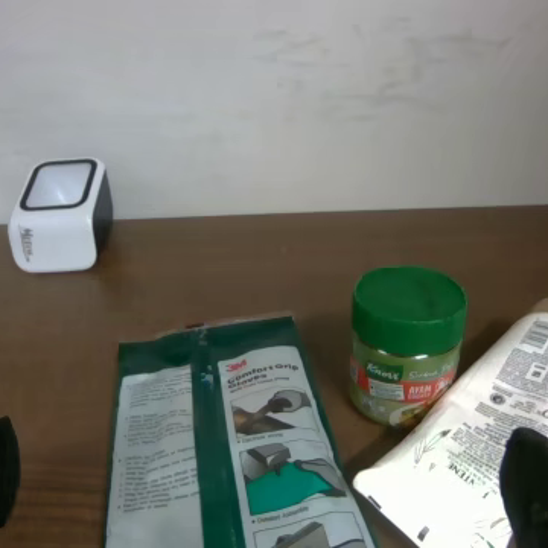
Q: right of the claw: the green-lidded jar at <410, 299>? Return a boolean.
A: True
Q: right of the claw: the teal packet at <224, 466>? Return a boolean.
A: False
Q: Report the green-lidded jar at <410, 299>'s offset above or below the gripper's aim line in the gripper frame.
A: 2.5 inches down.
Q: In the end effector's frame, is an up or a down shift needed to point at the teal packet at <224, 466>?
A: Down.
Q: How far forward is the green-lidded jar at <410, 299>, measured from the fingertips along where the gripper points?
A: Roughly 7.3 inches.
